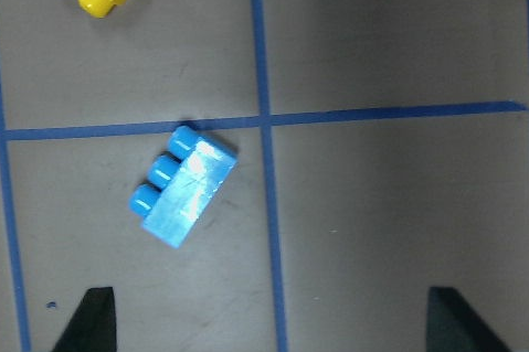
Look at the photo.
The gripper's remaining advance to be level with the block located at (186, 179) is 0.272m.
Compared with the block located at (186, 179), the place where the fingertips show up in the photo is lower.
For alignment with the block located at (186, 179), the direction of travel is left.
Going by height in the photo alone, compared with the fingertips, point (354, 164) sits higher.
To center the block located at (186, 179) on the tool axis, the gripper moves 0.056m left and 0.030m down.
